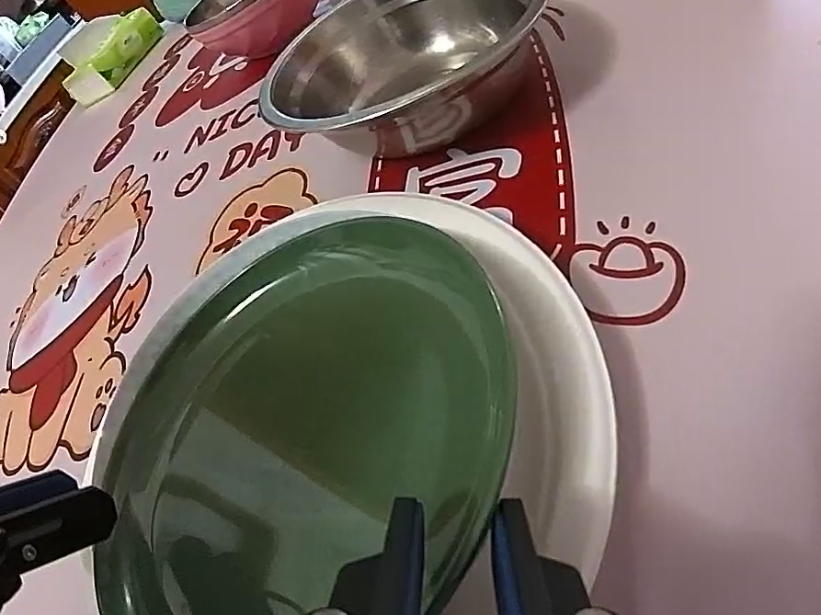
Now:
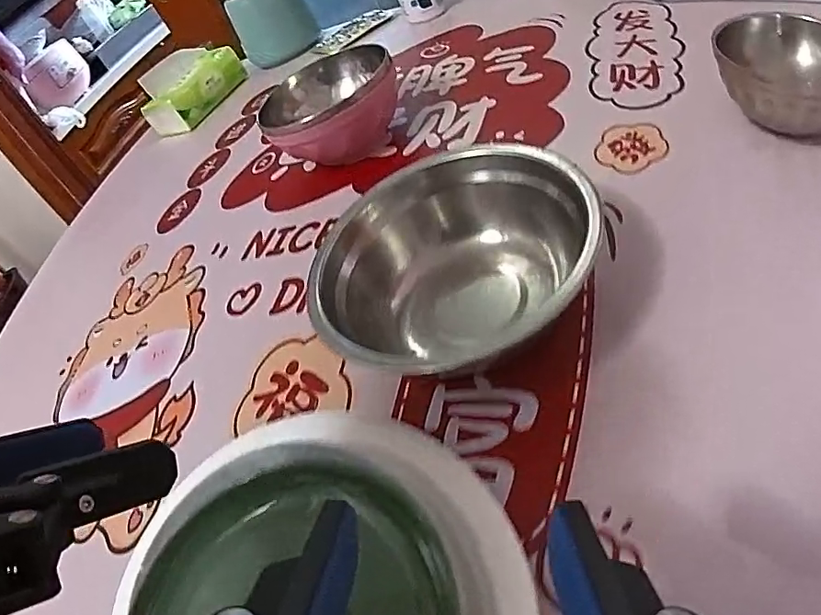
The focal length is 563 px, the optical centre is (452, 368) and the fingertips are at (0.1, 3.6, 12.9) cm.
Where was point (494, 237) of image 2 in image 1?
[446, 44]
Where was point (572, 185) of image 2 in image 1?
out of view
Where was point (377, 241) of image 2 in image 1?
[332, 56]
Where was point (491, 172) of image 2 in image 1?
out of view
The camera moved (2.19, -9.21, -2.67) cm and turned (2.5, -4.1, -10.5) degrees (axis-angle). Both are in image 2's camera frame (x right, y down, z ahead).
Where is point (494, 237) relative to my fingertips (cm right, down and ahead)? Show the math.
In image 1: (446, 44)
Lens distortion: too large to triangulate
Depth by eye ≈ 31.5 cm
Right of the camera ≈ 2.4 cm
Down from the camera ≈ -7.5 cm
From the fingertips = (right, down, depth) - fingertips = (2.4, -7.5, 31.5) - (0.1, 3.6, 12.9) = (2.3, -11.1, 18.6) cm
If I closed now, would that point be between the fingertips? no
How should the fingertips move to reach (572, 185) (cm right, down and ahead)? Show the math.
In image 1: out of view, so can't triangulate
Depth by eye ≈ 26.4 cm
Right of the camera ≈ 5.9 cm
Down from the camera ≈ -9.1 cm
From the fingertips = (right, down, depth) - fingertips = (5.9, -9.1, 26.4) - (0.1, 3.6, 12.9) = (5.8, -12.7, 13.5) cm
If I closed now, would that point be between the fingertips? no
